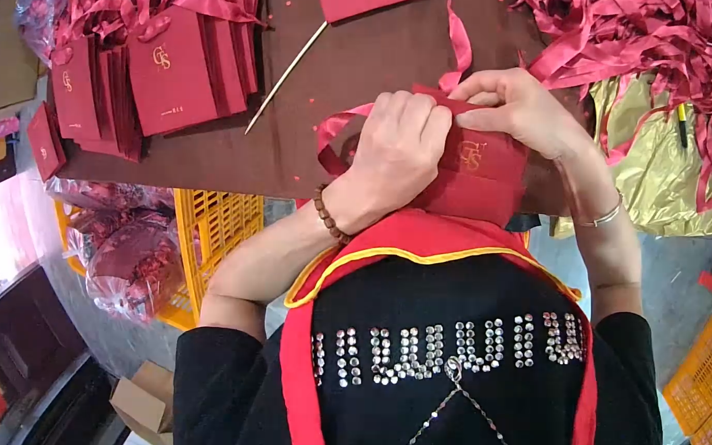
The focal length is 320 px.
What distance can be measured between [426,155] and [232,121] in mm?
243

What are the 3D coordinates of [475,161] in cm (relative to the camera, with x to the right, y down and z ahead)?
(11.6, -6.0, 29.3)

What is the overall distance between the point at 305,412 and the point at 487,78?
0.280 m

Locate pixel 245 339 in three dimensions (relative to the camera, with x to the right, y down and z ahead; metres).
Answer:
(-0.100, 0.103, 0.259)

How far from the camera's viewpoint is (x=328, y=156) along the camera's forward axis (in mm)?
319

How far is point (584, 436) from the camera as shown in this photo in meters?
0.119

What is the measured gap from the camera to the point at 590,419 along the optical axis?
125mm

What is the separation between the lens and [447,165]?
307 millimetres

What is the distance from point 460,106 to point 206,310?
0.317 m

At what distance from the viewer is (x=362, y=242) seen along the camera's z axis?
0.712ft

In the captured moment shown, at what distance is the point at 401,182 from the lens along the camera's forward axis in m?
0.248

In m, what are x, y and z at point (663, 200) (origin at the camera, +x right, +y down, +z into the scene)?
(0.425, -0.028, 0.288)

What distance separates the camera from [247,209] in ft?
2.977

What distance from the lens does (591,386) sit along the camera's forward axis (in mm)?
138

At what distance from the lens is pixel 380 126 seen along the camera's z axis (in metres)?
0.238

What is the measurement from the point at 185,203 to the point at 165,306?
0.353 metres
